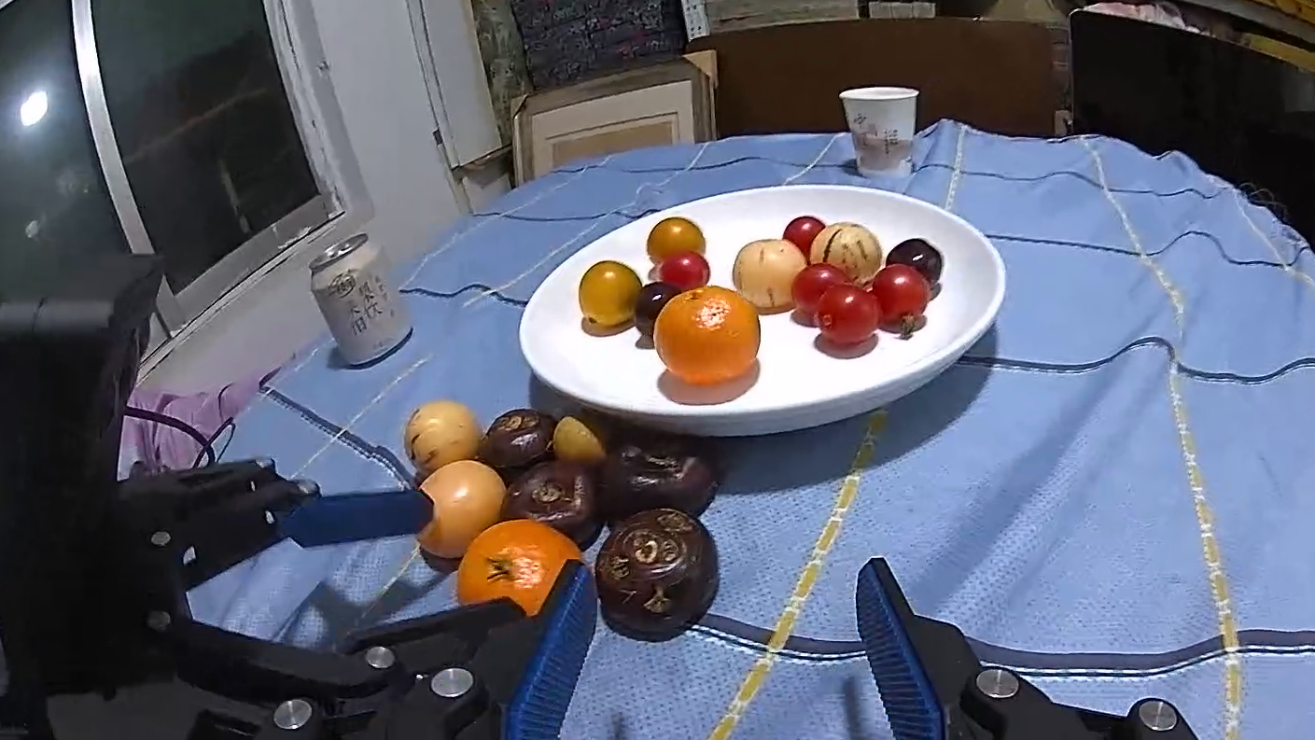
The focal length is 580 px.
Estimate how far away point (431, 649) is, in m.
0.122
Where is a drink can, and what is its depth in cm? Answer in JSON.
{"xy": [360, 305], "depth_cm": 35.5}
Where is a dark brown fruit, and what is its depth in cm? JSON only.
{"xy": [656, 566], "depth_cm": 17.5}
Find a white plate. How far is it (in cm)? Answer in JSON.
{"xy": [843, 390], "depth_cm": 19.9}
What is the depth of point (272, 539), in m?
0.141
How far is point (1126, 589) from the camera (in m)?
0.153
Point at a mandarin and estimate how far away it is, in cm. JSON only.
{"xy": [707, 335], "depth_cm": 23.7}
